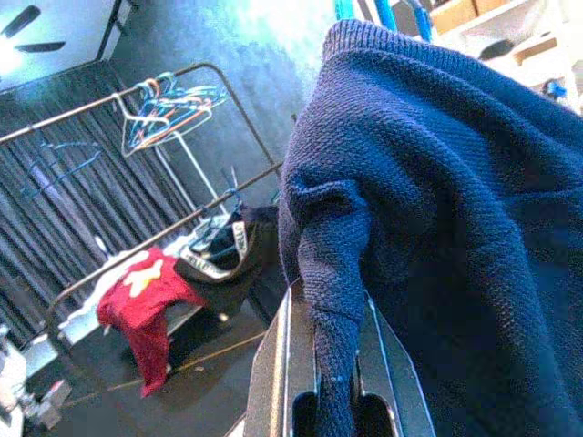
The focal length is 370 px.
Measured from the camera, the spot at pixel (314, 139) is 8.6 centimetres away.
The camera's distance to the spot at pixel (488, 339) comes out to 8.4 centimetres.
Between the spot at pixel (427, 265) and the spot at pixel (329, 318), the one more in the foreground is the spot at pixel (329, 318).
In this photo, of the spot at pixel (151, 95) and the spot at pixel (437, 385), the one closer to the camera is the spot at pixel (437, 385).
